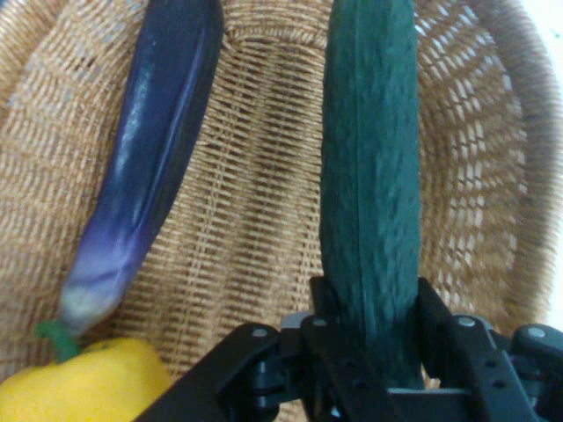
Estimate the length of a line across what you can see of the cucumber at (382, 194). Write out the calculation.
Physical size ~ 3.0 cm
Endpoints: (321, 194), (418, 194)
Size in pixels = 418 - 321 = 97 px
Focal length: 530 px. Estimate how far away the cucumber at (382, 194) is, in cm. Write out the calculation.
Distance = focal length * physical size / size in pixels = 530 * 3.0 / 97 = 16.4 cm
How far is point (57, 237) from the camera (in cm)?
28.4
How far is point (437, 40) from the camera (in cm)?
28.2
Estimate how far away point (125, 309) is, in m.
0.284
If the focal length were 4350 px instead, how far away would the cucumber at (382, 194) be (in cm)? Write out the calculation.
Distance = focal length * physical size / size in pixels = 4350 * 3.0 / 97 = 134.5 cm
